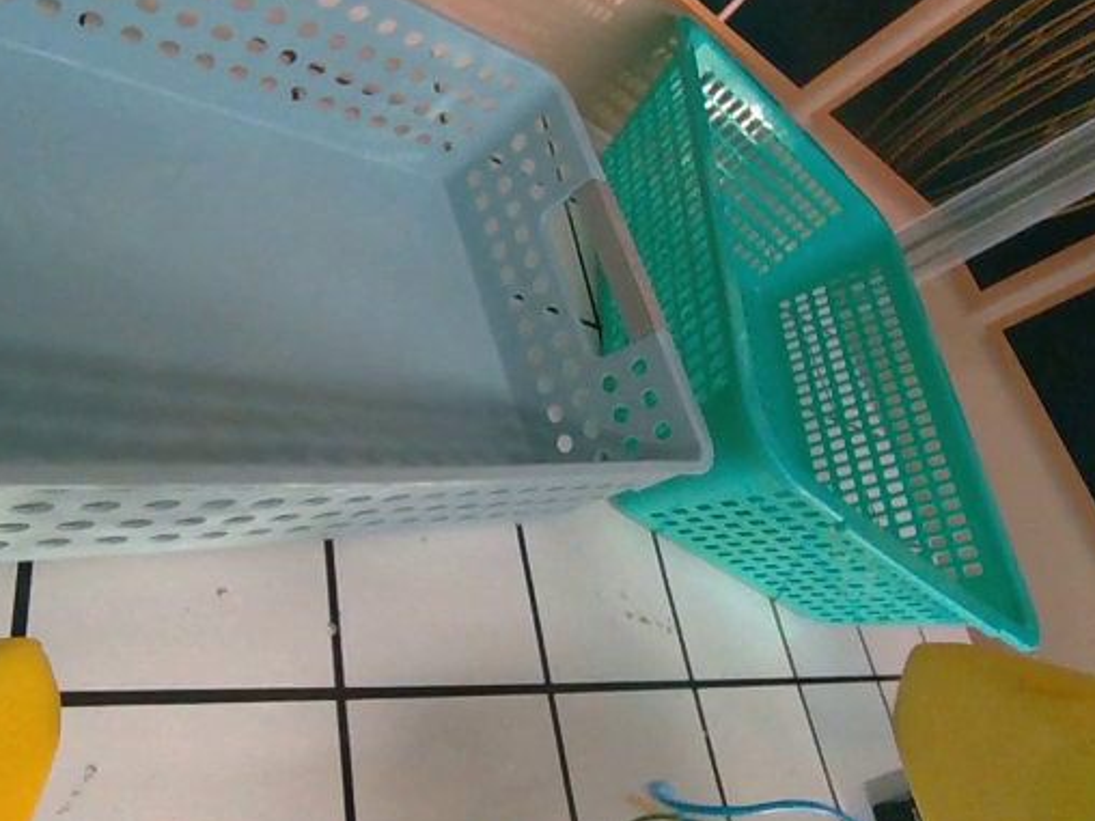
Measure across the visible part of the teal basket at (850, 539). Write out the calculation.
Physical span ≈ 33.5 cm
Edges: (654, 87), (850, 622)
Span in the image = sqrt((850 - 654)^2 + (622 - 87)^2) = 570 px
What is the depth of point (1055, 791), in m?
0.071
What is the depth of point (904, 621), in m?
0.463
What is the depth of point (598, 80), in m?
0.594
